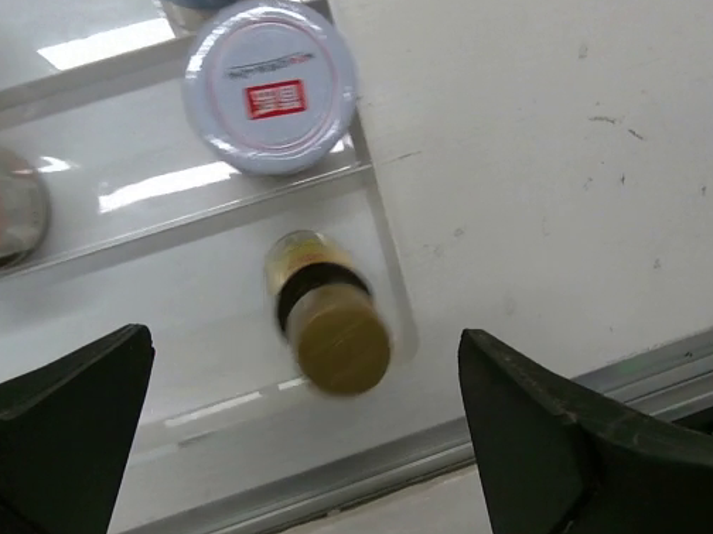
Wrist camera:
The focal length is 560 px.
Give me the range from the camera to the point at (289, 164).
Depth: 20.0cm.

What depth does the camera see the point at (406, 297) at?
Estimated at 31.7cm.

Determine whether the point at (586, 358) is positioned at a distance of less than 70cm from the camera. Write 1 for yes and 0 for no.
1

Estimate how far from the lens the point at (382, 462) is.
It's roughly 33.0cm from the lens.

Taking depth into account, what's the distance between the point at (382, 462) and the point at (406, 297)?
I'd say 10.1cm.

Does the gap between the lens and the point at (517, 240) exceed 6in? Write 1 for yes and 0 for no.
1

